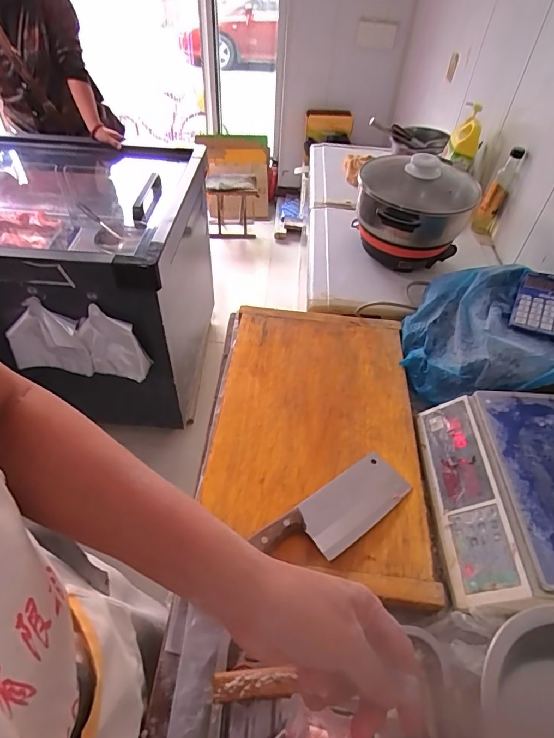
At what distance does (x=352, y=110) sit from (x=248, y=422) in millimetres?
2237

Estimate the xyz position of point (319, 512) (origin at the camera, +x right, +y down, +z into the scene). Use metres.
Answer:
(0.064, 0.217, 0.643)

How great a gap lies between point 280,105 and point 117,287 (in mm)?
1878

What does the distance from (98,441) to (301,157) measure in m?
2.61

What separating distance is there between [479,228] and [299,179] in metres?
1.66

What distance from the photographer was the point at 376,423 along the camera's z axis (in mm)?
779

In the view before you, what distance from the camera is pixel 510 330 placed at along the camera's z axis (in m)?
0.80

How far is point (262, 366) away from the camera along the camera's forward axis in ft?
2.76

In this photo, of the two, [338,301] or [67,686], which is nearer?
[67,686]

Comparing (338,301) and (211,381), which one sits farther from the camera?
(211,381)

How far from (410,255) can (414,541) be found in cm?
69.6

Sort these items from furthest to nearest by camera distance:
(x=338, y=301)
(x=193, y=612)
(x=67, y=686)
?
(x=338, y=301)
(x=193, y=612)
(x=67, y=686)

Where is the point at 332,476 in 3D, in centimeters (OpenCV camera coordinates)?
(9.2, 17.7, 69.9)

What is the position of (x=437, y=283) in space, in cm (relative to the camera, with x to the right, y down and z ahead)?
(35.6, -18.9, 94.0)

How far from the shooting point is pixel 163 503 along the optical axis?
32.2cm

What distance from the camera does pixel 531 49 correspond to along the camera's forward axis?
48.34 inches

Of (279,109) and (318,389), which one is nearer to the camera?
(318,389)

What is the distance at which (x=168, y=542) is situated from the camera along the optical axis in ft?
1.01

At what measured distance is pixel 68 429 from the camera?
0.34m

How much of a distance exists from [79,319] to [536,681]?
4.128ft

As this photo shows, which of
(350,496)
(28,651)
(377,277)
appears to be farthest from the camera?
(377,277)

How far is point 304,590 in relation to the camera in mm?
295

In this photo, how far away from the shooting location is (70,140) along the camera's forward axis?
63.66 inches
